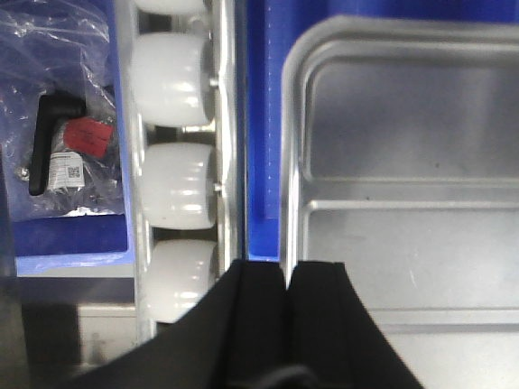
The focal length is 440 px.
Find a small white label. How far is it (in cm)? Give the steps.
Pixel: (67, 167)
Opposite edges: (63, 153), (66, 187)
Size in pixels = sqrt((66 - 63)^2 + (187 - 153)^2) = 34 px
Real size: about 4.8 cm
Distance from the camera = focal length * real size / size in pixels = 440 * 4.8 / 34 = 62.1 cm
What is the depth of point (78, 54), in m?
0.584
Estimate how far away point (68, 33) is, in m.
0.568
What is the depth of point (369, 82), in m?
0.126
